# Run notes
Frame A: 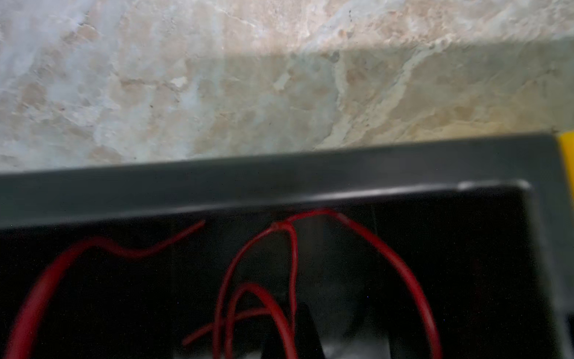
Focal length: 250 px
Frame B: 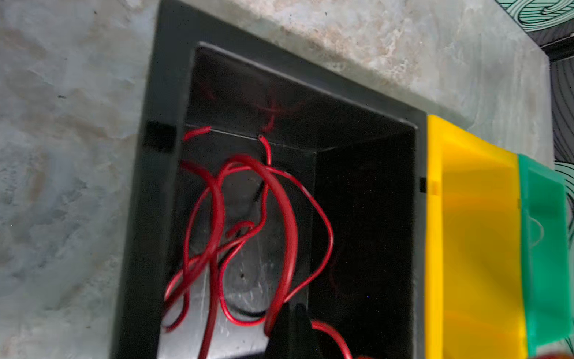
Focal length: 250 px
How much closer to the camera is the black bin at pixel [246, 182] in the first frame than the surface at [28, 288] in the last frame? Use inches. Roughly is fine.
2 inches

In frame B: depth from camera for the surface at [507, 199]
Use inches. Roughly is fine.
7 inches

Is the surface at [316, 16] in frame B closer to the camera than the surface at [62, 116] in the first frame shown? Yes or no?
No

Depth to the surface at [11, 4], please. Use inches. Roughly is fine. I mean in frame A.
5 inches

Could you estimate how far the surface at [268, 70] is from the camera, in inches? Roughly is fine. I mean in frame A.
5 inches

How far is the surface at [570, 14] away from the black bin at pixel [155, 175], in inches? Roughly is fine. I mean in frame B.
30 inches

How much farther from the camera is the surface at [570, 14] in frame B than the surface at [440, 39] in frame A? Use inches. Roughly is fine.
13 inches

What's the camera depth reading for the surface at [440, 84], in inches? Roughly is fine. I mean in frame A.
5 inches

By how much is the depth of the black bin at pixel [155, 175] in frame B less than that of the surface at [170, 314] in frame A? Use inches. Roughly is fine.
2 inches

